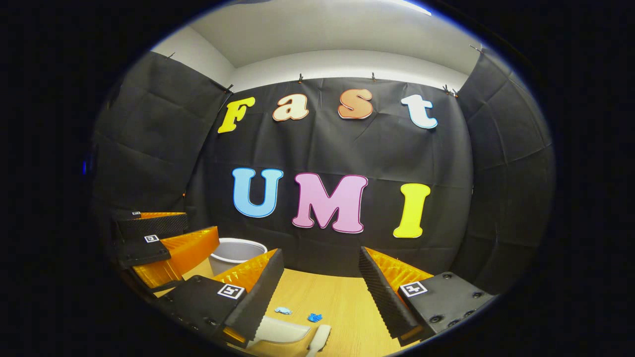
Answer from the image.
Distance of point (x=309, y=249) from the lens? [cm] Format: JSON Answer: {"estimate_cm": 72.1}
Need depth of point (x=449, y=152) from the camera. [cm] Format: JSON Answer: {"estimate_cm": 55.3}
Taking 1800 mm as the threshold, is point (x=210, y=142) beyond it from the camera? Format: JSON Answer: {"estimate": false}
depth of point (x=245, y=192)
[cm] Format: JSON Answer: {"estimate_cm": 77.9}
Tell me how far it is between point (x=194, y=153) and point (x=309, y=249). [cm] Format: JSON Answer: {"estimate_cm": 87.8}
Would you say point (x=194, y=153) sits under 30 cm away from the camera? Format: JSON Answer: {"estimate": false}
